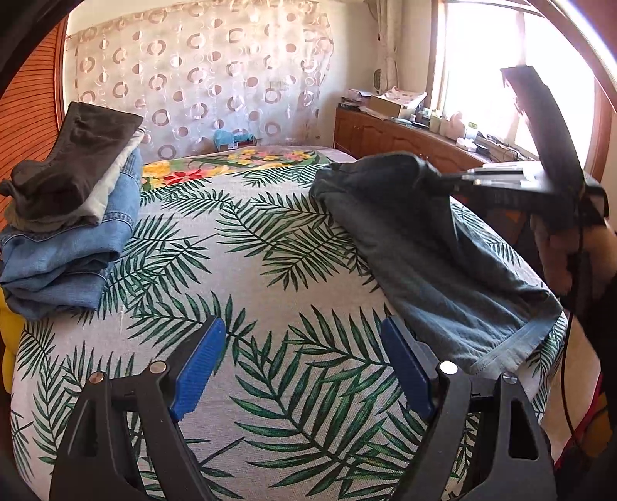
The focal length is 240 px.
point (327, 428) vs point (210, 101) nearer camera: point (327, 428)
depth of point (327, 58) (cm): 147.2
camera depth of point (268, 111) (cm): 166.3
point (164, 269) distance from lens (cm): 19.6
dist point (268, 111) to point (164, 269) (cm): 190.8
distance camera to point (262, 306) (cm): 17.6
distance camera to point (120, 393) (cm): 5.2
